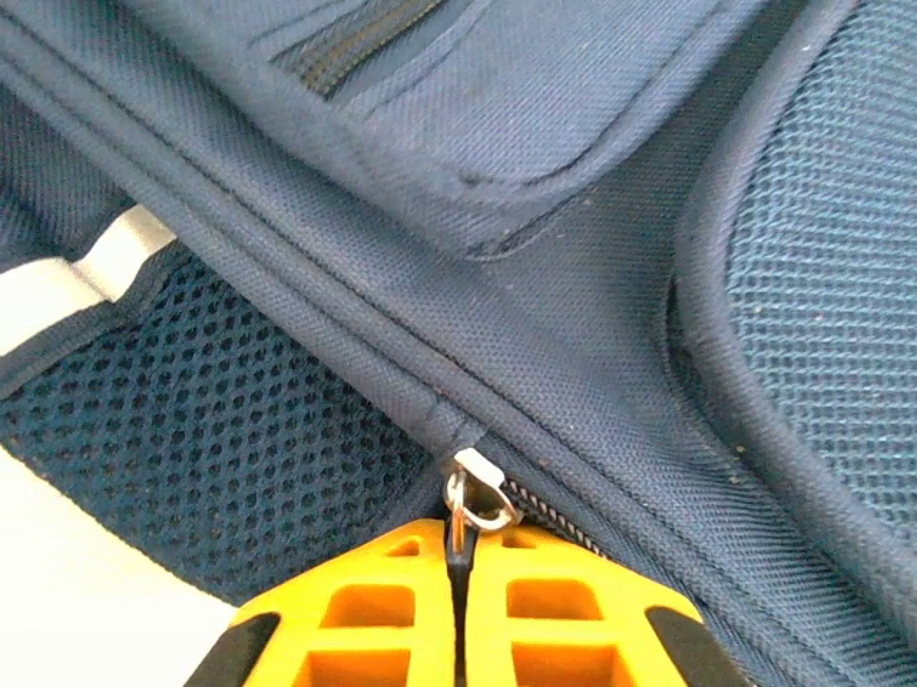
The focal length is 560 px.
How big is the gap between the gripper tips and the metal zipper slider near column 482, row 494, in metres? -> 0.016 metres.
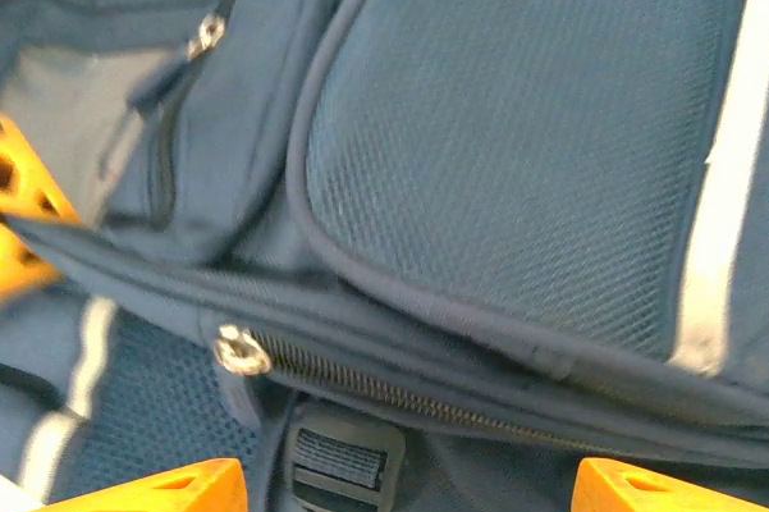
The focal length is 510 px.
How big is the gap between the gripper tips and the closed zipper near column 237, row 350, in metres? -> 0.054 metres.
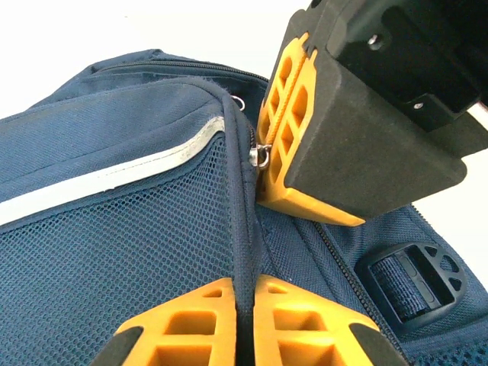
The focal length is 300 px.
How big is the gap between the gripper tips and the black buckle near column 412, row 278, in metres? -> 0.076 metres.
